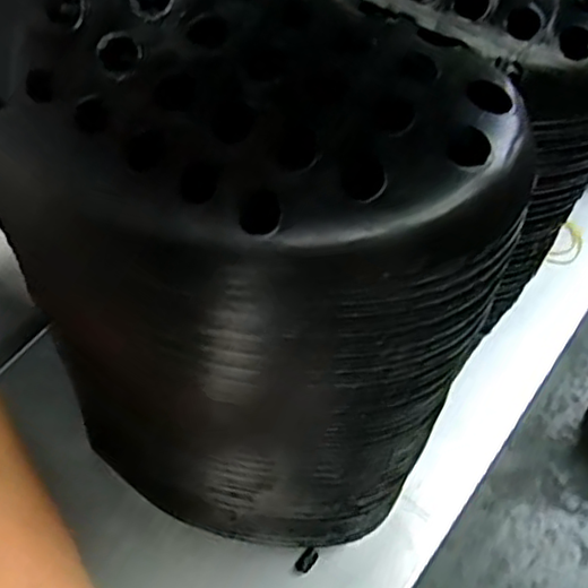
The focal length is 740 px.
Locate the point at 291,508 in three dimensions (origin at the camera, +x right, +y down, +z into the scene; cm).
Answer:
(-0.2, 9.1, 31.7)

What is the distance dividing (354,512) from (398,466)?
51 millimetres

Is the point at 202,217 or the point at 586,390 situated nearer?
the point at 202,217

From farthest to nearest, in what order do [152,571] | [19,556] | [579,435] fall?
[579,435] > [152,571] > [19,556]

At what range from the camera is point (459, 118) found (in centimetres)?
16.7

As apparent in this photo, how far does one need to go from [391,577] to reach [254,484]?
12.9 cm

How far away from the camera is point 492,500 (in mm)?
423

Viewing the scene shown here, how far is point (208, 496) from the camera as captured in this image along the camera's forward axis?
1.078ft

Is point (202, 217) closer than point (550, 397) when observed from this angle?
Yes

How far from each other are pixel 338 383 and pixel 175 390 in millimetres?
61

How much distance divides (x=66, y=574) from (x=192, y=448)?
0.07 meters

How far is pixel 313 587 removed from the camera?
37.2 cm

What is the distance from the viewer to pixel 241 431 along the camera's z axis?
250mm

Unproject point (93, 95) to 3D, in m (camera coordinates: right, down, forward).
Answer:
(-0.049, -0.048, 0.174)

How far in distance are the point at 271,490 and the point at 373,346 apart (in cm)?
12.7

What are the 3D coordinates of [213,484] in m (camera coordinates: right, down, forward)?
(-0.034, 0.079, 0.306)

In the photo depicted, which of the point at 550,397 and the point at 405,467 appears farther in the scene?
the point at 550,397

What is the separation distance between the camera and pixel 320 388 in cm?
21.5

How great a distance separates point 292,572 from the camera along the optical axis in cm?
37.1

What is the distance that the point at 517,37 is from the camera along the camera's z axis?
22.1cm

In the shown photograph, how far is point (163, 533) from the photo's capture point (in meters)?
0.37

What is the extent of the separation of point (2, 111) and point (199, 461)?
158 mm

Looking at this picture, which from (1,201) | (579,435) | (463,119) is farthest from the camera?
(579,435)
